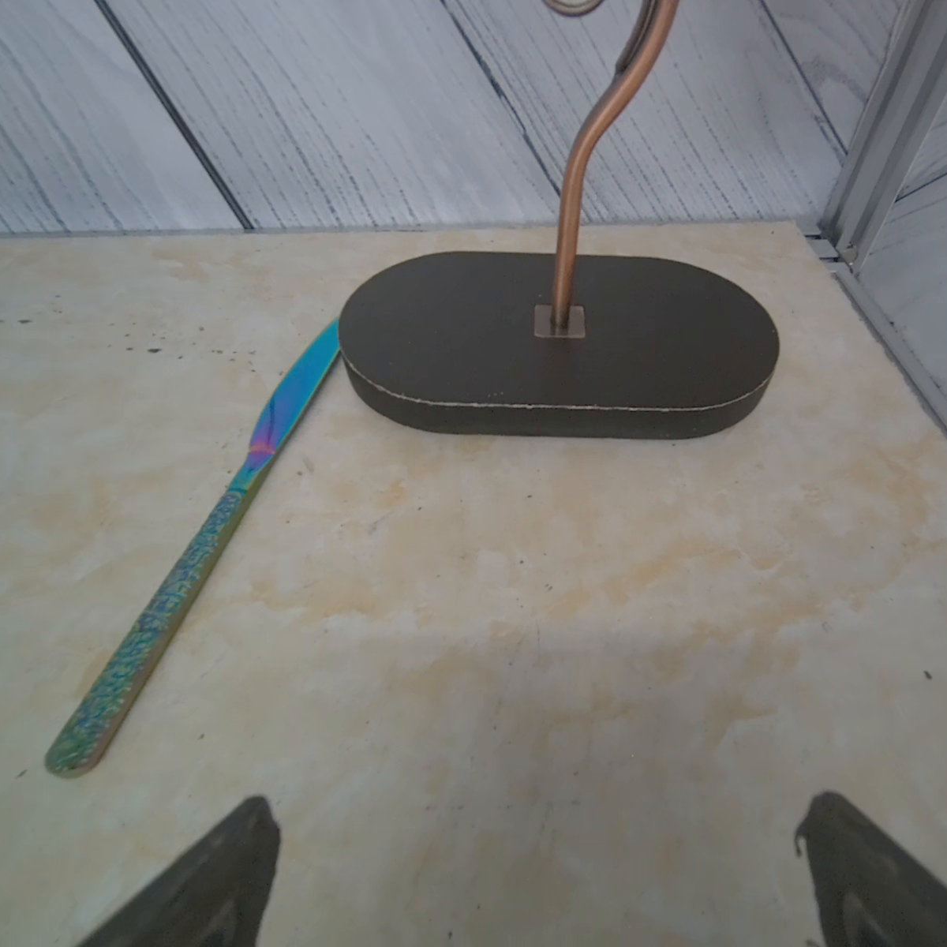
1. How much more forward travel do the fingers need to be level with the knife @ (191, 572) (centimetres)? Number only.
9.9
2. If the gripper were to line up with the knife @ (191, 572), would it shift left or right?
left
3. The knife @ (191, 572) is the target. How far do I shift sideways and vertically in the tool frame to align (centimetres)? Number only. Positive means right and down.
-13.1, 2.0
